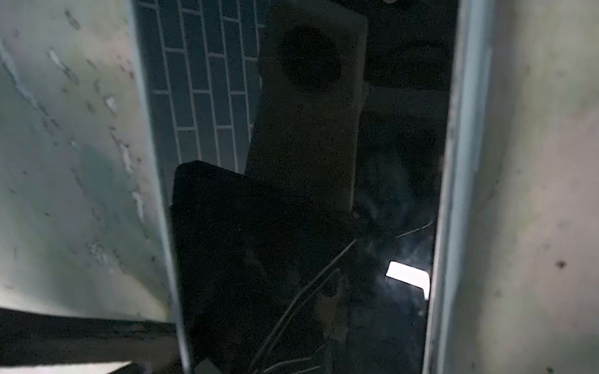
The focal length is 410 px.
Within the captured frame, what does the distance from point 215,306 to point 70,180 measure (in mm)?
67

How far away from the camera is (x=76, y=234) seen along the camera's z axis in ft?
0.483

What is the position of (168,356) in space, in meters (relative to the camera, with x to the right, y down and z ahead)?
(-0.035, 0.044, 0.116)

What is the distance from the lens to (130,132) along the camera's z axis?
12.4 cm

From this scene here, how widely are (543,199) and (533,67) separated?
0.072 ft

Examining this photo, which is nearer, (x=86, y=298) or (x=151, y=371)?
(x=151, y=371)

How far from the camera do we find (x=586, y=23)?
6.3 cm

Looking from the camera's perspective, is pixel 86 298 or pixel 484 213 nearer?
pixel 484 213

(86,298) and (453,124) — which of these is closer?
(453,124)

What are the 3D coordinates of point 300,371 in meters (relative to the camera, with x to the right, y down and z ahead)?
(0.000, 0.041, 0.094)

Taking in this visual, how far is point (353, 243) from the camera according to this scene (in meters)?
0.084

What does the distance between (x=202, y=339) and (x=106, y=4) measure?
3.06 inches

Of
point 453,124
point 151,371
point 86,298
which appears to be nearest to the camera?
point 453,124

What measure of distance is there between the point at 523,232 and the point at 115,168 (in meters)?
0.109

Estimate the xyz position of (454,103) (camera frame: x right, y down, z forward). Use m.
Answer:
(0.027, -0.014, 0.070)

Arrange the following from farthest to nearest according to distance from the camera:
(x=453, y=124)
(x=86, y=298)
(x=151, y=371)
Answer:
(x=86, y=298)
(x=151, y=371)
(x=453, y=124)

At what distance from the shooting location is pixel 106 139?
130mm

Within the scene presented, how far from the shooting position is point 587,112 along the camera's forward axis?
0.064 metres

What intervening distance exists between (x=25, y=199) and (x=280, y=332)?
0.104 meters

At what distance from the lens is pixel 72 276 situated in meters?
0.154

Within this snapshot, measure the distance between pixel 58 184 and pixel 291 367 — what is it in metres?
0.093

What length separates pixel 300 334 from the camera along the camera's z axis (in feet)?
0.301

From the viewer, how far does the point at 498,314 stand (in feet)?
0.254
